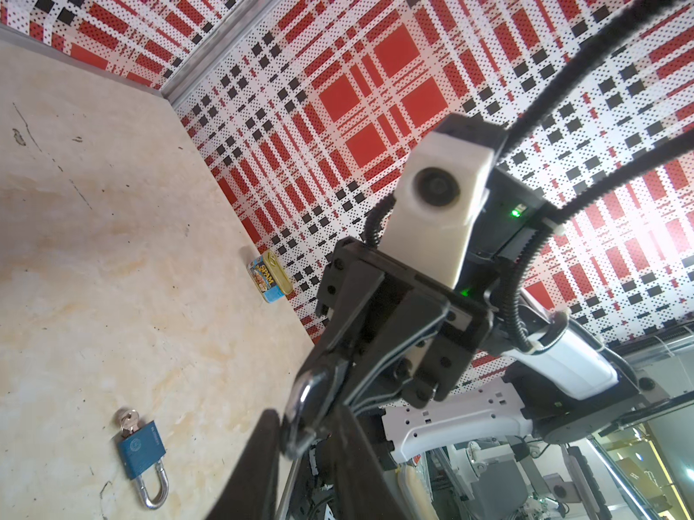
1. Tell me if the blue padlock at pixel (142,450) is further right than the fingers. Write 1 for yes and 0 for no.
0
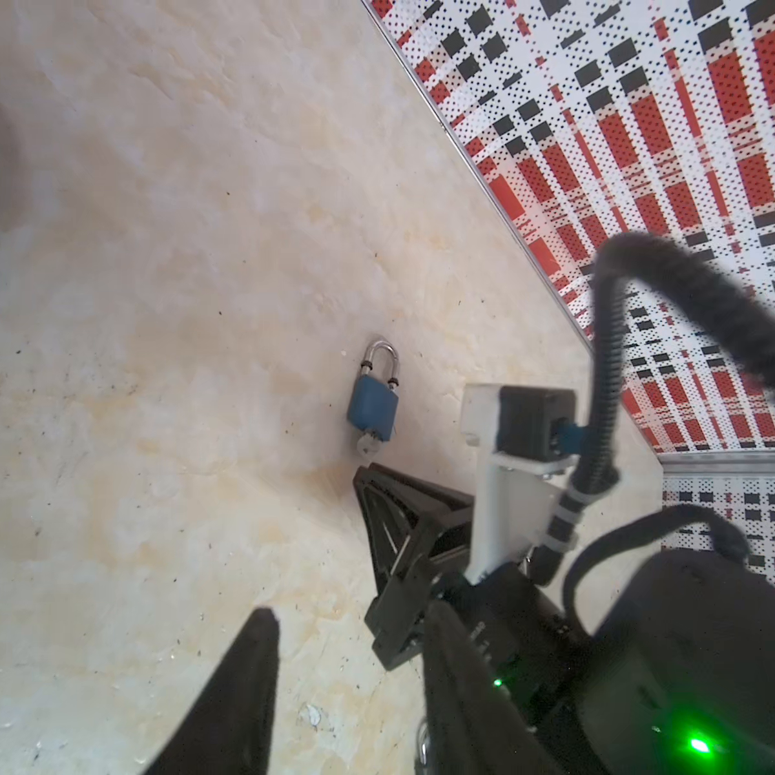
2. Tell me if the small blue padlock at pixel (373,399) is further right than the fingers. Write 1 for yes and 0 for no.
1
